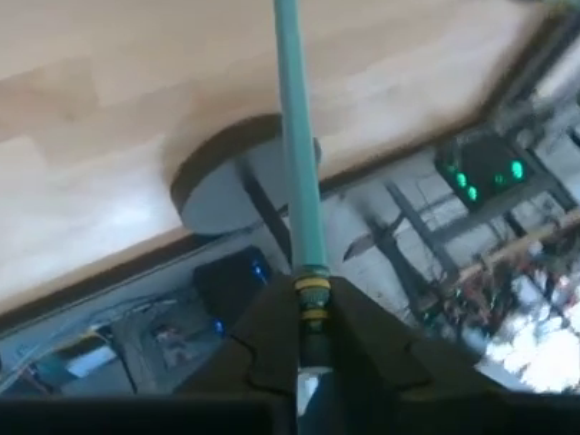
Prompt: Would you say the spot at (209, 47) is behind the spot at (559, 139), depth-wise, from the camera's view?
Response: no

Prompt: Which of these is closer to the viewer: the spot at (308, 255) or the spot at (554, 229)?
Response: Looks like the spot at (308, 255).

Prompt: Which would the camera see as farther away: the spot at (229, 73) or the spot at (141, 385)?
Response: Probably the spot at (141, 385).

Prompt: In this picture, how far from the camera is the spot at (208, 281)?
Response: I'd say 3.06 metres.

Prompt: How far are the spot at (208, 281) and the spot at (554, 229) from each other?
Response: Roughly 2.89 metres.

